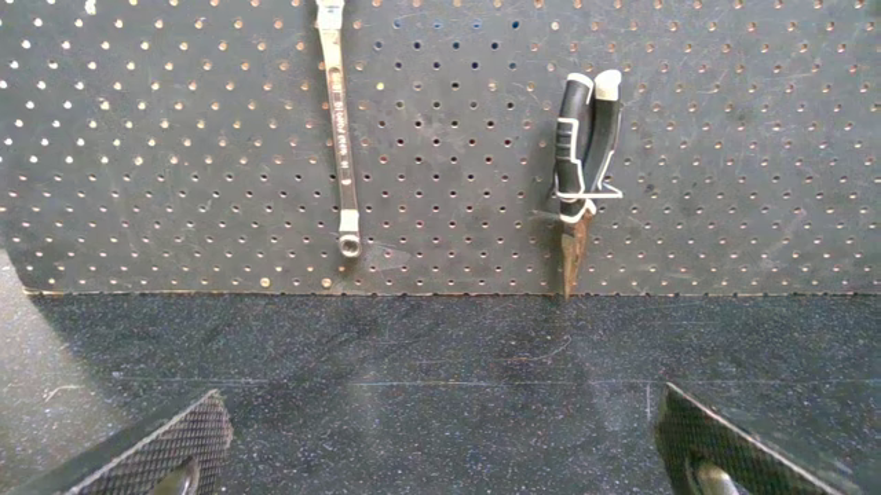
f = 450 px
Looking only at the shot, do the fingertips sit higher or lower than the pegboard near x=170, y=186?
Lower.
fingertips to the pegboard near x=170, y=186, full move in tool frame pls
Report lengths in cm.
left 21.6, down 3.5, forward 24.1
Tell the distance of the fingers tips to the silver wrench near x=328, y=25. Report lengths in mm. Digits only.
253
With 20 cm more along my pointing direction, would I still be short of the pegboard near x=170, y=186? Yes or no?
Yes.
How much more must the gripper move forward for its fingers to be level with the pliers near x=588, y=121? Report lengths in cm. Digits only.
25.0
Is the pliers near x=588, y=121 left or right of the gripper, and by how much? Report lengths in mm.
right 92
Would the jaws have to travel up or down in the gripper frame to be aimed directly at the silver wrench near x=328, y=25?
up
